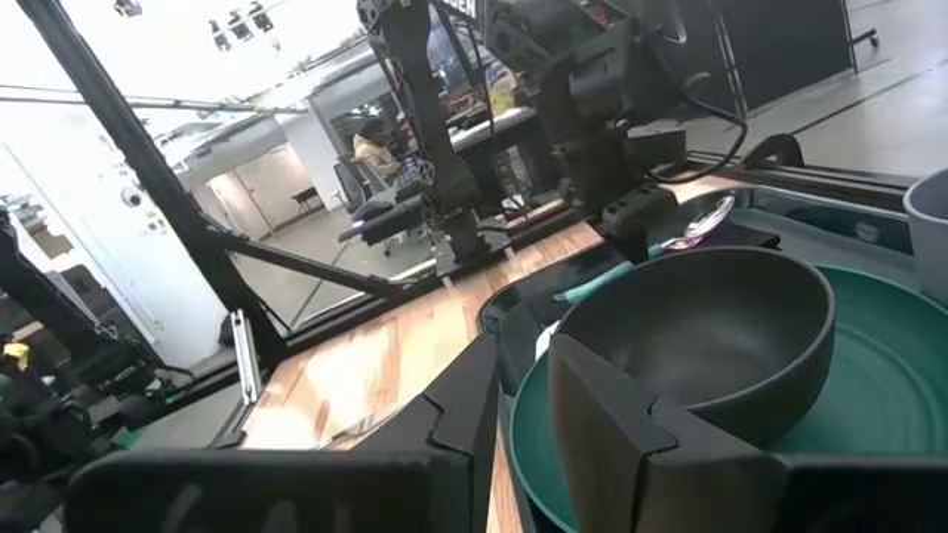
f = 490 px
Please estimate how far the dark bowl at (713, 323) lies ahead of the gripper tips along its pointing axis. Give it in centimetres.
Still 19.3cm.
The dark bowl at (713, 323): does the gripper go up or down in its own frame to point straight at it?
You'd move down.
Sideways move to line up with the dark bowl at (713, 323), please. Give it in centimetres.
It comes to 14.9cm to the right.
